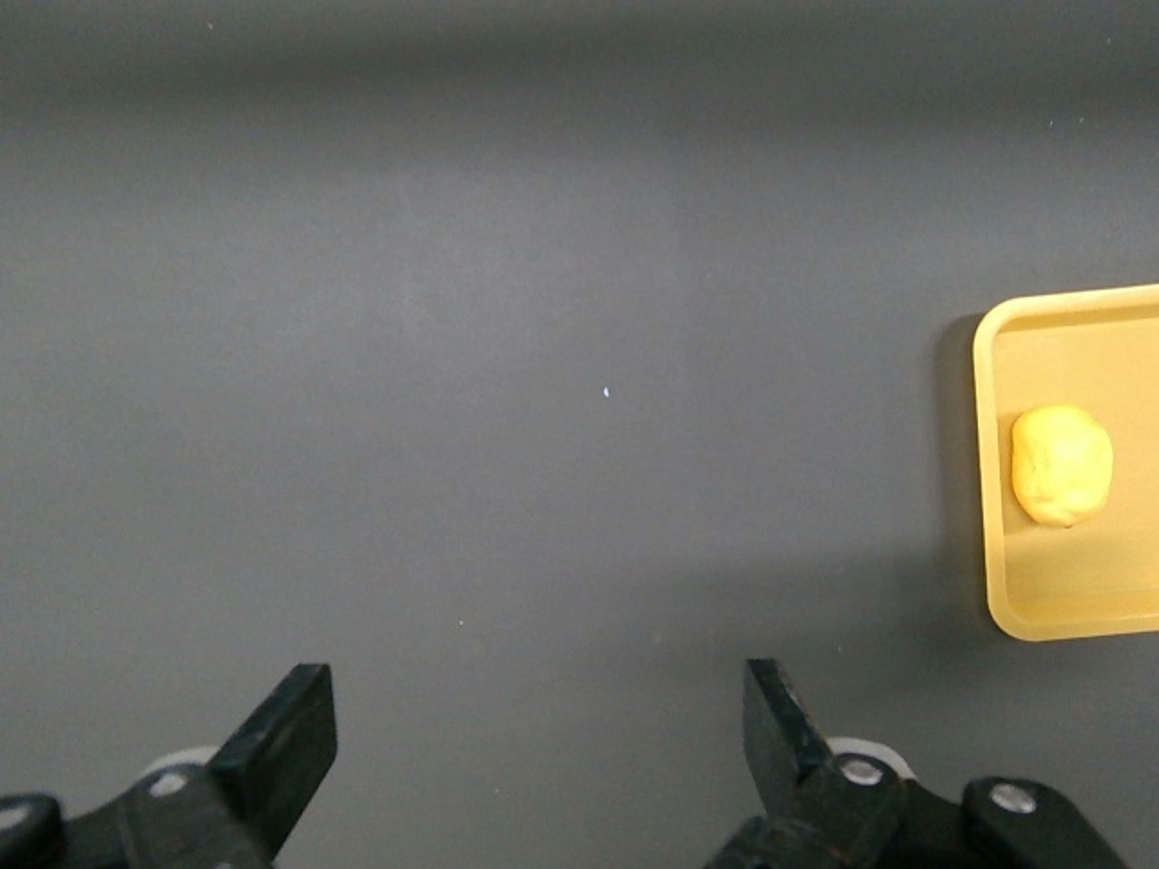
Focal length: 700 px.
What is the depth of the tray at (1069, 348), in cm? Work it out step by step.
Real span ≈ 26.3 cm
Edge pixels: (1066, 294), (1066, 638)
Span in pixels = 638 - 294 = 344 px
Distance from the camera = focal length · real span / span in pixels = 700 · 26.3 / 344 = 53.5 cm
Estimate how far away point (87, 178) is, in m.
0.555
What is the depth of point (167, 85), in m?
0.550
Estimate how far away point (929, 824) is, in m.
0.100
